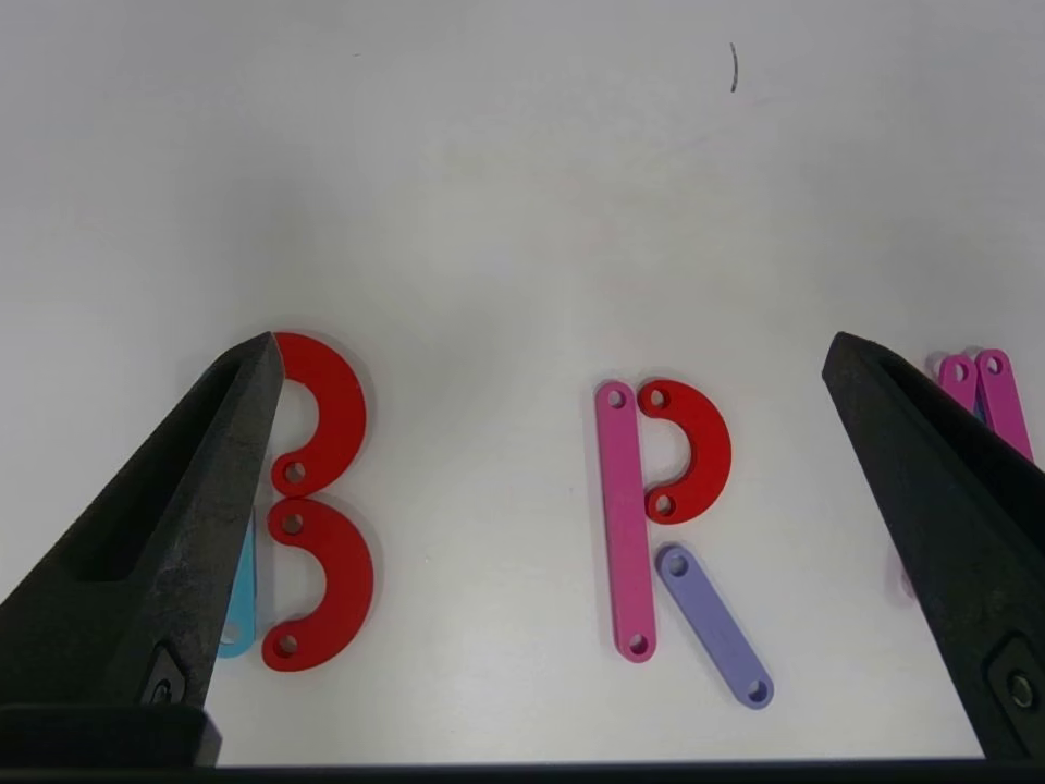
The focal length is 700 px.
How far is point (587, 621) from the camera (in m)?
0.33
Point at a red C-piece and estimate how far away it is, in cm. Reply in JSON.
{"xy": [668, 401], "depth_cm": 34.4}
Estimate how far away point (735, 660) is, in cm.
33.2
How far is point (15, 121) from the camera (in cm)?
31.0
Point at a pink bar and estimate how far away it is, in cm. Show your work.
Location: (615, 409)
Opposite edges: (614, 381), (637, 661)
Size in pixels = √((637 - 614)² + (661 - 381)²) = 281 px
Physical size ≈ 13.1 cm
Distance from the camera = focal length · physical size / size in pixels = 700 · 13.1 / 281 = 32.6 cm
